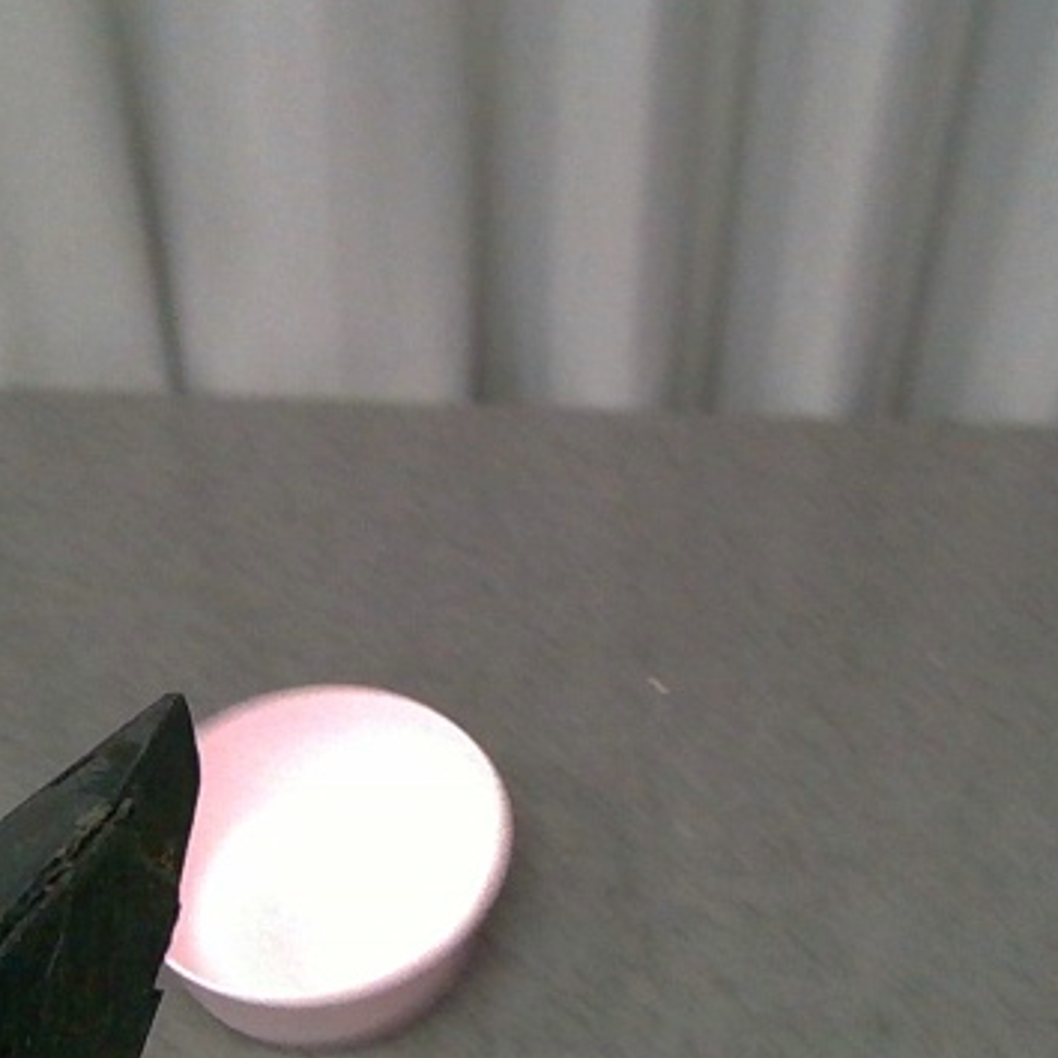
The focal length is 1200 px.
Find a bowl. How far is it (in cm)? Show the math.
Position in the image: (348, 847)
Opposite edges: (319, 1043), (367, 688)
Span in pixels = √((367 - 319)² + (1043 - 688)²) = 358 px
True span ≈ 12.0 cm
Distance from the camera = focal length × true span / span in pixels = 1200 × 12.0 / 358 = 40.2 cm
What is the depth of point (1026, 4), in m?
0.620
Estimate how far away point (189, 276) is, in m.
0.671
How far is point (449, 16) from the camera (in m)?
0.593
